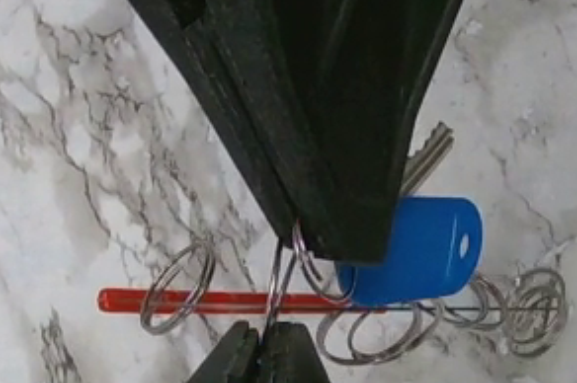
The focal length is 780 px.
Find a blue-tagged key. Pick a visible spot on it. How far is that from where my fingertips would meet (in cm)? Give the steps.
Where the fingertips would meet: at (266, 341), depth ≈ 14.9 cm
Blue-tagged key: at (435, 243), depth ≈ 15.0 cm
Forward = object depth - fingertip depth = 15.0 - 14.9 = 0.1 cm
Right of the fingertips ≈ 3.3 cm
Down from the fingertips ≈ -1.9 cm
Distance = √(forward² + right² + down²) = √(0.1² + 3.3² + (-1.9)²) = 3.8 cm
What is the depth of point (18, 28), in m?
0.396
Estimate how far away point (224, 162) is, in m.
0.353
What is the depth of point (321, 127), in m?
0.126
